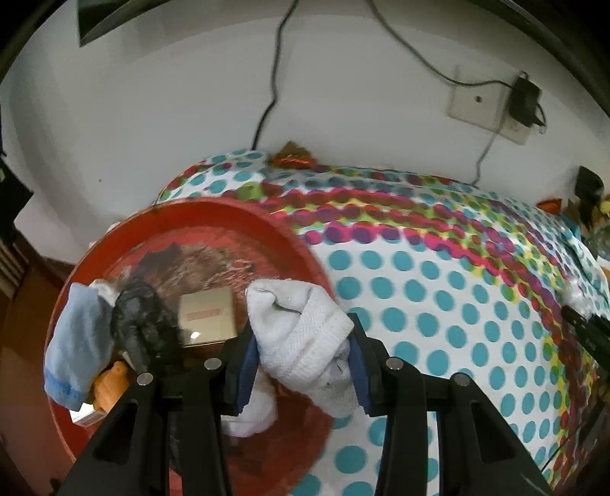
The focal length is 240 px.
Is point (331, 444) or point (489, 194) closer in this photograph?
point (331, 444)

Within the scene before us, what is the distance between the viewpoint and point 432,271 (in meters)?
0.228

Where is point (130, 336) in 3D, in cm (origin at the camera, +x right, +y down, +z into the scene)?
(-10.9, 4.9, 11.3)

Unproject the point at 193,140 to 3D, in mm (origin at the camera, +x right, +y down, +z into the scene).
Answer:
(-194, -208, 341)

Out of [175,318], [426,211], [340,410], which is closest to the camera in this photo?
[340,410]

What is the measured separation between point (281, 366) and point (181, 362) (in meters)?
0.085

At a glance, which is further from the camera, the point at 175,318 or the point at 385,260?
the point at 385,260

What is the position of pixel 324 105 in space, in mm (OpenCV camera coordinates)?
(29, -219, 283)

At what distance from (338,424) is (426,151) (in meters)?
0.378

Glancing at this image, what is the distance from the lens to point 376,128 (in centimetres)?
29.8

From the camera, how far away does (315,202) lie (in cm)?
29.6

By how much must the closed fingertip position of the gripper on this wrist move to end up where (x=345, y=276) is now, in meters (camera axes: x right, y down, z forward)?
(0.041, -0.018, 0.096)

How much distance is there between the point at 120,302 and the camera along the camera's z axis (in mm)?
140

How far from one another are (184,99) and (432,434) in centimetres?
51.9

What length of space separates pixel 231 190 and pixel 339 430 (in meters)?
0.286

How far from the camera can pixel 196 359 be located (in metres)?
0.151

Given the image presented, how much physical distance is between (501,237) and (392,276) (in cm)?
21.5

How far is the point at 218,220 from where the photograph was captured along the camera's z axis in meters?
0.260

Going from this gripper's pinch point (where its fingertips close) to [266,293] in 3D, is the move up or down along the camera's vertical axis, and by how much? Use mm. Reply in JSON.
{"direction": "up", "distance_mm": 19}

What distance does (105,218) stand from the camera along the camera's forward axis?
0.529 metres

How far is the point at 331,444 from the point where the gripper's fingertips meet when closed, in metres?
0.106

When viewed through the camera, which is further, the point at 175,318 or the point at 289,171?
the point at 289,171

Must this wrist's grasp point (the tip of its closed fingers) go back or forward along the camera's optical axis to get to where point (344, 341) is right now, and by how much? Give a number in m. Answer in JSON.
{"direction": "back", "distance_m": 0.032}

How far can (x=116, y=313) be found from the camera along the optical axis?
136 mm

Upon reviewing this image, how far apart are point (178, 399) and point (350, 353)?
2.86 inches

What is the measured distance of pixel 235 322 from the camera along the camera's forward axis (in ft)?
0.513

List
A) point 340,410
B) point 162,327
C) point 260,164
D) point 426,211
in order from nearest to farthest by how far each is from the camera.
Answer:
point 340,410 < point 162,327 < point 426,211 < point 260,164
